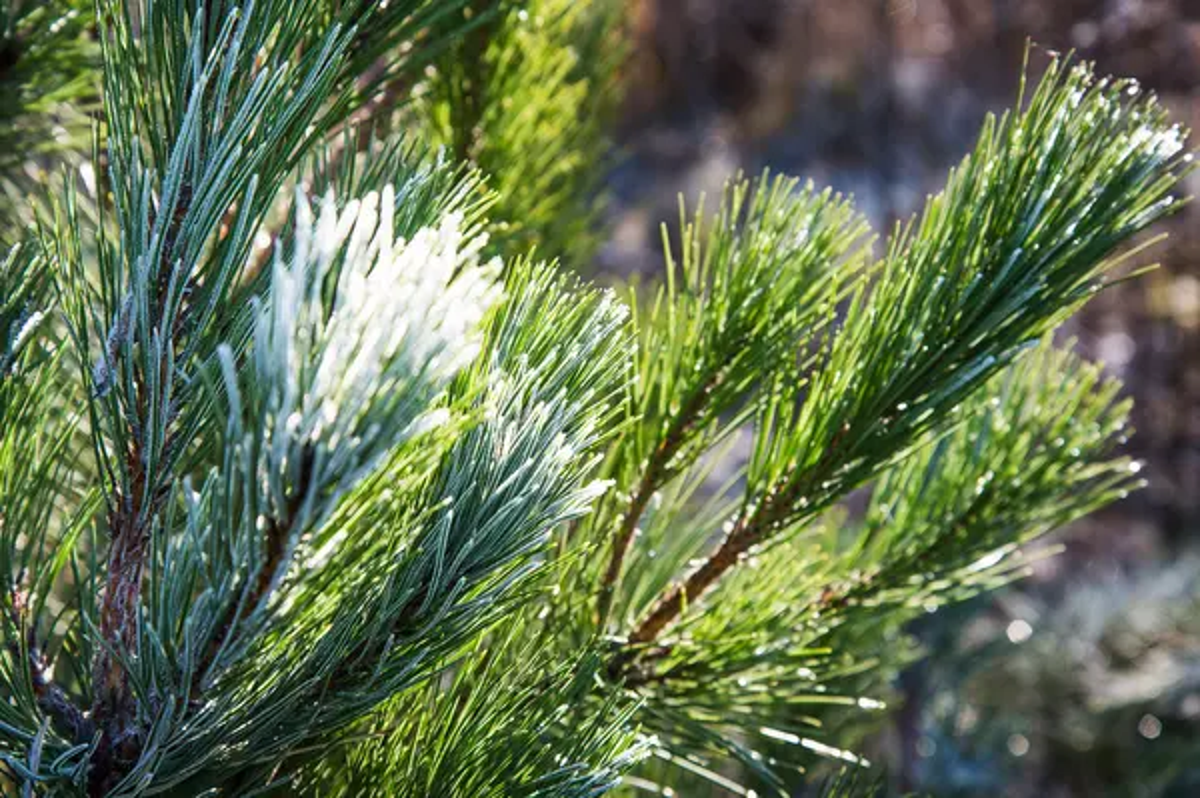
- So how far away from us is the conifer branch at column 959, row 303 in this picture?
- About 56.9 centimetres.
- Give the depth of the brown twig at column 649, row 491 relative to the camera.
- Roughly 62.5 centimetres.
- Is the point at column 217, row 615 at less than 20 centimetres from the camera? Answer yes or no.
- no
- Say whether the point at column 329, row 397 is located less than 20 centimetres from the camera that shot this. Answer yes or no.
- no
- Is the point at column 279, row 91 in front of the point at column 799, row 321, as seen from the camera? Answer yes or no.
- yes
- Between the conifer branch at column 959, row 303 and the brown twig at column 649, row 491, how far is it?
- roughly 13.6 centimetres
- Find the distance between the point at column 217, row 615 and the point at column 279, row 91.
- Around 16.2 centimetres, point to point.
